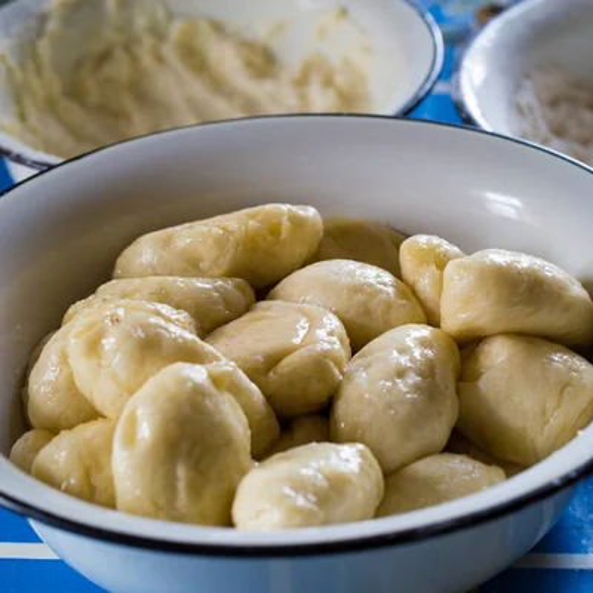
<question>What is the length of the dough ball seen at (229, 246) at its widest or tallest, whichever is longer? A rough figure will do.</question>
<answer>Tip to tip, the dough ball seen at (229, 246) measures about 8 cm.</answer>
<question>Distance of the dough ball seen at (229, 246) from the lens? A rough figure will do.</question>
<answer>From the look of it, the dough ball seen at (229, 246) is 63 cm from the camera.</answer>
